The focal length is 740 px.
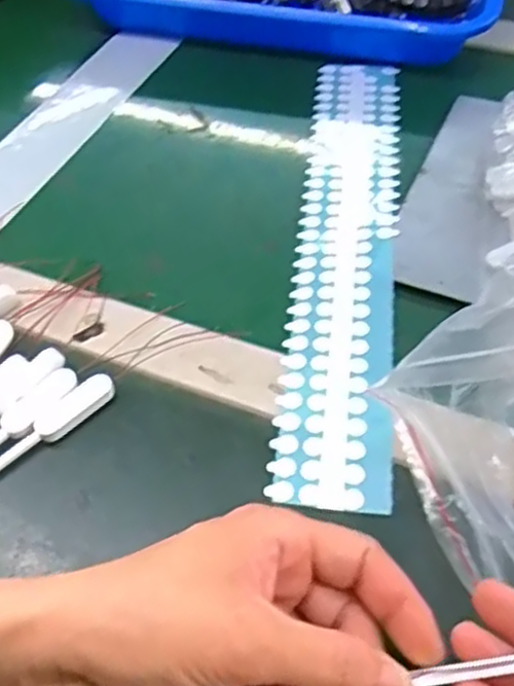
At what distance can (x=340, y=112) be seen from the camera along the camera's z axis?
0.554 meters

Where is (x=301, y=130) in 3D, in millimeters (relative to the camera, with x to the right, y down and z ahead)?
(33, -156, 541)

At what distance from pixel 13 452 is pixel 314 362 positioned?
0.164 metres

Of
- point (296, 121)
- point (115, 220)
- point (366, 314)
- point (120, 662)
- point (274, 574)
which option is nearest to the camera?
point (120, 662)

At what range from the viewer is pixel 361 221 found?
47.4 centimetres

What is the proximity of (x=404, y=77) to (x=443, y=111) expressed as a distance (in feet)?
0.183

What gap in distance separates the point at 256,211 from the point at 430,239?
0.370 ft

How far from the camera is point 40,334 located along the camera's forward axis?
0.420m

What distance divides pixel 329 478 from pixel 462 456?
0.206 ft

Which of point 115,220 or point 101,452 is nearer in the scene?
point 101,452

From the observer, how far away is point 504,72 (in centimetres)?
57.9

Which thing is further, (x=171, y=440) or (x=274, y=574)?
(x=171, y=440)

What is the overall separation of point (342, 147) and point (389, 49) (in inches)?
4.50

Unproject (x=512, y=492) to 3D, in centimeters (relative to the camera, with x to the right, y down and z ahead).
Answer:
(11.6, 6.8, 34.8)

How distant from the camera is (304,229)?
0.476 metres

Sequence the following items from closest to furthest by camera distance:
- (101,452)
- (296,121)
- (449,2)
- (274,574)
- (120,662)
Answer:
(120,662) < (274,574) < (101,452) < (296,121) < (449,2)

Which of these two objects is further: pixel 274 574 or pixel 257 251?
pixel 257 251

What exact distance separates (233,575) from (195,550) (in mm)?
16

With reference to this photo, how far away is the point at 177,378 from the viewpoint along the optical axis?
1.321 ft

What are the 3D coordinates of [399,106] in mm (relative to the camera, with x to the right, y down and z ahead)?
(107, -178, 558)

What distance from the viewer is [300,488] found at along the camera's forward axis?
0.361 metres

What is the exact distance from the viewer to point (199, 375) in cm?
40.4

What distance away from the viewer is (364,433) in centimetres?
37.8
